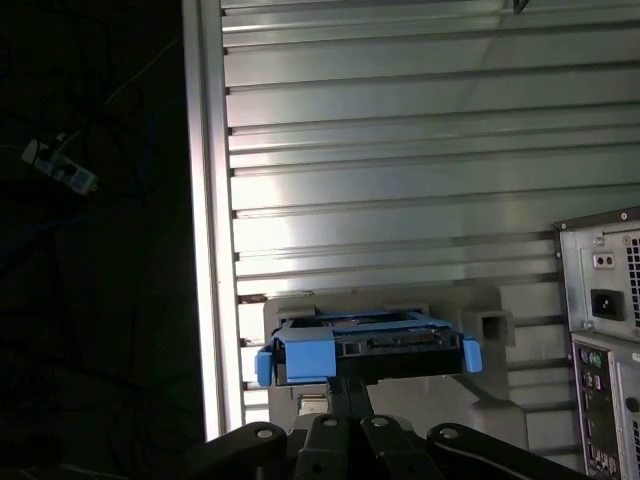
> Tell me how far into the scene the disk at x=370, y=345 sits, measured from the camera. Reply in plain English.
The camera is 21.3 cm from the disk at x=370, y=345.
> Estimate the true distance between the grey holder at x=490, y=325 and the point at x=56, y=330. Reply in plain English.
About 127.4 cm, straight-line.
> Estimate how far from the lens the case at x=600, y=340 is. Reply in plain English.
It's about 31.9 cm away.
> Estimate, in the real 3D scene, the distance from the disk at x=370, y=345 to the case at x=600, y=340. Reply in plain English.
It comes to 22.9 cm.
